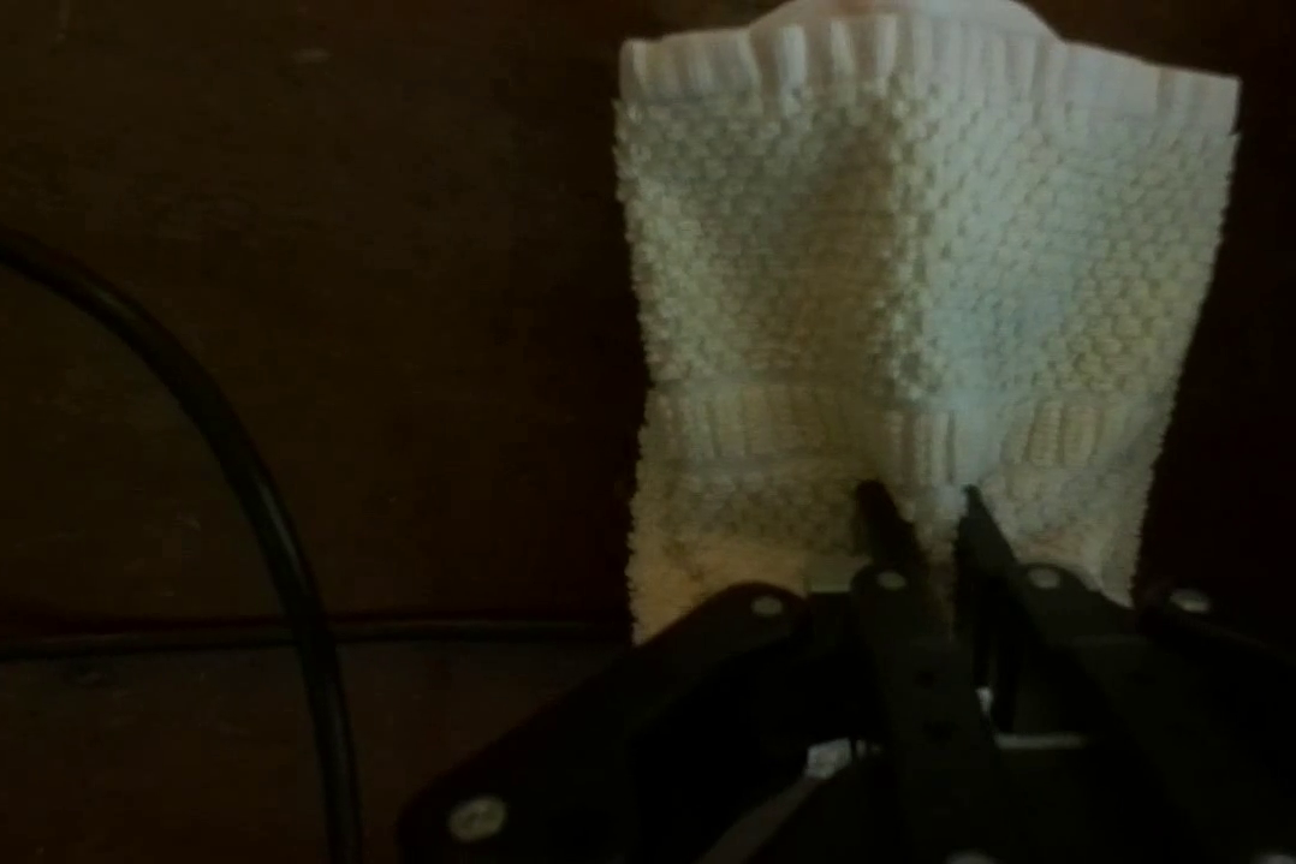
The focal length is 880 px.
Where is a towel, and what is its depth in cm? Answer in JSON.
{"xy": [926, 278], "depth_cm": 14.7}
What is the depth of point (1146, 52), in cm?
19.5
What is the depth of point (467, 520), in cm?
17.8
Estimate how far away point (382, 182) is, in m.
0.167
